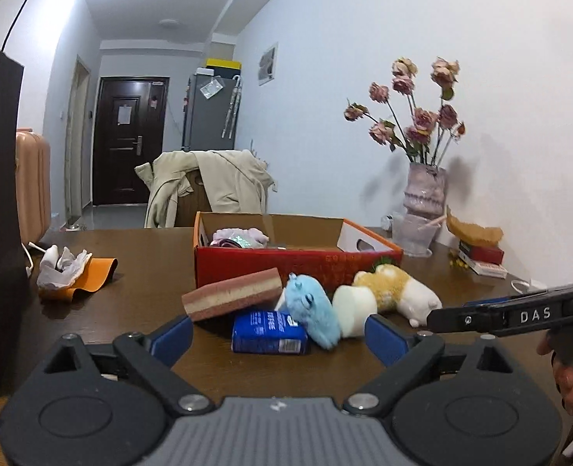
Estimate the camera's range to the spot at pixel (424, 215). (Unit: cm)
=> About 82.9 cm.
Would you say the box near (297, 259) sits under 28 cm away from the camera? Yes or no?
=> No.
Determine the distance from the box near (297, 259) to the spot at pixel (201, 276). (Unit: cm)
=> About 13.3 cm.
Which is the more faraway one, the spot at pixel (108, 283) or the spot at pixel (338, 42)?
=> The spot at pixel (338, 42).
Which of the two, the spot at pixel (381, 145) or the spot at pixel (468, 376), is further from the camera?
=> The spot at pixel (381, 145).
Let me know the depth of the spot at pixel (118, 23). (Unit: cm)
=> About 264.4 cm.
